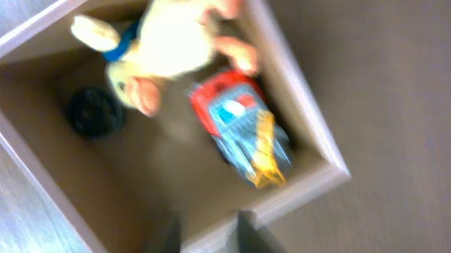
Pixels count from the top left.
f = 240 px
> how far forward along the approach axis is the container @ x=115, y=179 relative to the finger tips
approx. 14.6 cm
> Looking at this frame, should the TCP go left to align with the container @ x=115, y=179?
yes
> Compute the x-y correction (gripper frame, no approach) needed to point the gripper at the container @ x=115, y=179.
10.2 cm to the left, 8.3 cm down
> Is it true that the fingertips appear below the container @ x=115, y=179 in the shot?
yes
